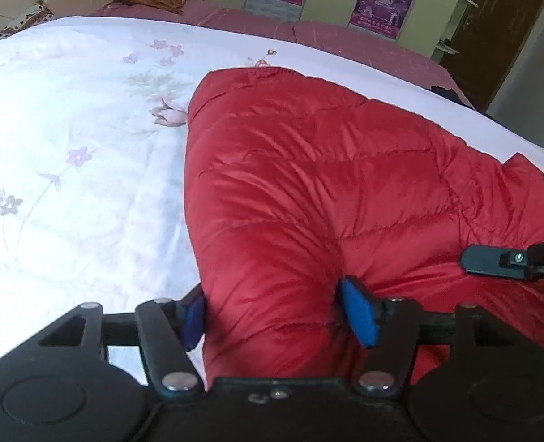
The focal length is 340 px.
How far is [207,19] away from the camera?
133.4 centimetres

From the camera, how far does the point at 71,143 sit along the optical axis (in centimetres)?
22.4

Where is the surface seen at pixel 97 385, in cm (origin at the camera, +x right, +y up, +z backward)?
(-3.6, -3.4, -5.5)

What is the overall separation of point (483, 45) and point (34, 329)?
3.510 meters

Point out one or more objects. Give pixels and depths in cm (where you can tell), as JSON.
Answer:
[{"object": "red jacket", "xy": [332, 181]}, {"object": "bed", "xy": [64, 172], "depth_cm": 20.4}]

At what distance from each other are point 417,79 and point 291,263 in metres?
1.589

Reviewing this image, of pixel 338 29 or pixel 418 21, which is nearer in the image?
pixel 338 29

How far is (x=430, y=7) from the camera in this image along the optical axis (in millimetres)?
1830

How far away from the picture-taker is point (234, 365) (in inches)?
4.41

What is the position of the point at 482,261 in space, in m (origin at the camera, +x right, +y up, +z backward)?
(0.112, -0.023, -0.151)

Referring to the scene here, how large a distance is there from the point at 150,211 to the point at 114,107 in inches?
5.11

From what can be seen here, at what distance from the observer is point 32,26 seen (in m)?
0.588

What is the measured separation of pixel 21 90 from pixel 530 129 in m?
3.527

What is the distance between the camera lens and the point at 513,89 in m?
2.572

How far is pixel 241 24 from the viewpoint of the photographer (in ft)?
4.481

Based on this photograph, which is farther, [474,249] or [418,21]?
[418,21]

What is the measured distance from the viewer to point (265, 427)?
0.167ft

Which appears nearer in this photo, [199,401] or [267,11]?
[199,401]
